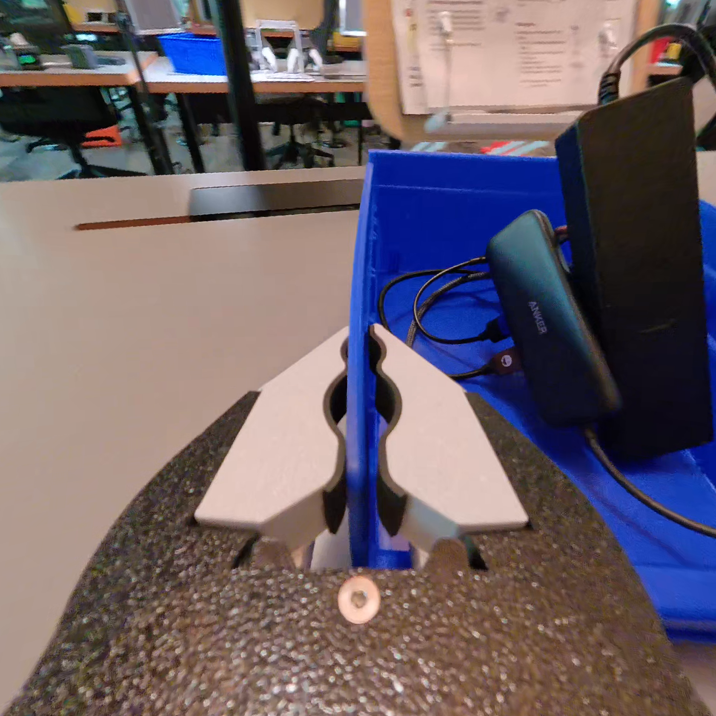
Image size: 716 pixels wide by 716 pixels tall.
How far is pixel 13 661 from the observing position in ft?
0.424

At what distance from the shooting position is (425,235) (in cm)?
30.9

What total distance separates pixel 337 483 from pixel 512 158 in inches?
11.84

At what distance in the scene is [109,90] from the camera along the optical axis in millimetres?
1369

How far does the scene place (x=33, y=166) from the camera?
2.625 metres

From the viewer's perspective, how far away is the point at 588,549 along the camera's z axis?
59 millimetres

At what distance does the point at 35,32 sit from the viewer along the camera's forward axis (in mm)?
1905

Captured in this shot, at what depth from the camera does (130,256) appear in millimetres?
347

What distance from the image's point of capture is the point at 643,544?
163 mm

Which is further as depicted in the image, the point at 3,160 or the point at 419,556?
the point at 3,160

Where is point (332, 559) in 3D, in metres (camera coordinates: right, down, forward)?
(-0.012, 0.093, 0.155)

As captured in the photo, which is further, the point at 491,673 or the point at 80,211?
the point at 80,211

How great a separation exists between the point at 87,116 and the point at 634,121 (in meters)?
1.760

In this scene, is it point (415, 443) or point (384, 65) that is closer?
point (415, 443)

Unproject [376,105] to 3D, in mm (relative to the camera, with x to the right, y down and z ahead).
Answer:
(19, -258, 356)

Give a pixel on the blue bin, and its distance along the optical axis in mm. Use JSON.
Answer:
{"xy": [359, 265], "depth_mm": 152}

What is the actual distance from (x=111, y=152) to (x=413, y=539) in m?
3.917

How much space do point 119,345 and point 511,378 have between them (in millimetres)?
284
